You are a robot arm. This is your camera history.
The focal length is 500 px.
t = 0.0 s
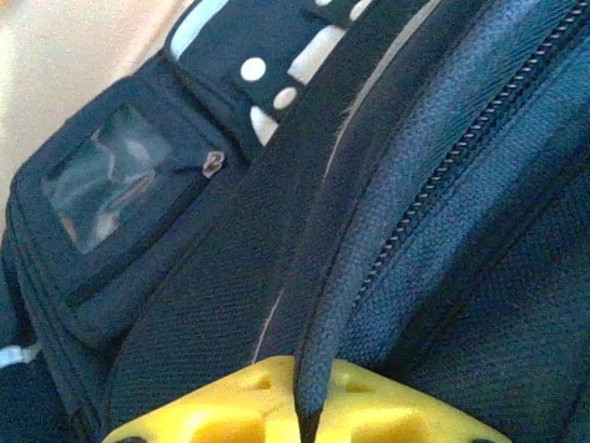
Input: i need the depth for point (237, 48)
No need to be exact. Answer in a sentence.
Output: The photo places point (237, 48) at a depth of 0.29 m.
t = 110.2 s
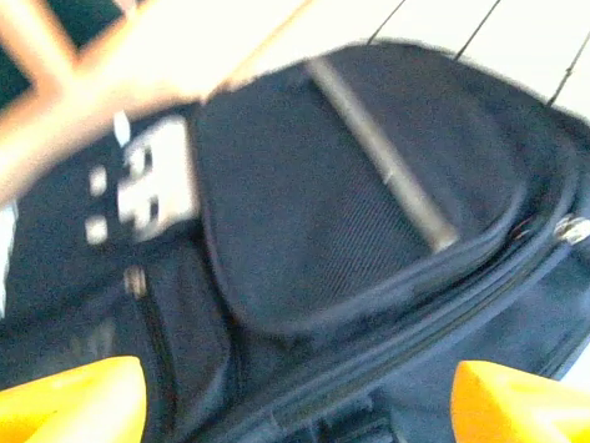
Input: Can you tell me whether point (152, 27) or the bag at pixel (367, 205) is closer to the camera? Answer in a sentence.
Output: From the camera's viewpoint, the closer of point (152, 27) and the bag at pixel (367, 205) is the bag at pixel (367, 205).
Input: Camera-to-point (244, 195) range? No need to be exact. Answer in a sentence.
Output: Measured from the camera, point (244, 195) is 0.28 m away.
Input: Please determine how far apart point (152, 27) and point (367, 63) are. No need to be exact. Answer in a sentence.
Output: The vector from point (152, 27) to point (367, 63) has a length of 0.25 m.
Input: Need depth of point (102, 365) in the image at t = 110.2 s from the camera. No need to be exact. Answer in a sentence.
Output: Point (102, 365) in the image at t = 110.2 s has a depth from the camera of 0.09 m.
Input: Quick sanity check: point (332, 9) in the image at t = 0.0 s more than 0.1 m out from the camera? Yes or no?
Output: Yes.
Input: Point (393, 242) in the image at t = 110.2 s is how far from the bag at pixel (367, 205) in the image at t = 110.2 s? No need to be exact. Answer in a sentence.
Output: The straight-line distance between the bag at pixel (367, 205) in the image at t = 110.2 s and point (393, 242) in the image at t = 110.2 s is 0.03 m.
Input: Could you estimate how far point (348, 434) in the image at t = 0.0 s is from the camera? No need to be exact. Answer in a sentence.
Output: The estimated depth of point (348, 434) in the image at t = 0.0 s from the camera is 0.07 m.
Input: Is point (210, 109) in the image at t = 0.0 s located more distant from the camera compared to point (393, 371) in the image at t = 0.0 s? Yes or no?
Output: Yes.
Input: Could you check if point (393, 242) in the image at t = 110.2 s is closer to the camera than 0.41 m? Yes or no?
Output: Yes.
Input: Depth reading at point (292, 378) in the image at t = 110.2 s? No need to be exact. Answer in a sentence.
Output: Relative to the camera, point (292, 378) in the image at t = 110.2 s sits at a depth of 0.23 m.
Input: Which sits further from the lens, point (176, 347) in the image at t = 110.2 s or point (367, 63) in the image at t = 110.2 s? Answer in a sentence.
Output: Of point (367, 63) in the image at t = 110.2 s and point (176, 347) in the image at t = 110.2 s, the more remote from the camera is point (367, 63) in the image at t = 110.2 s.
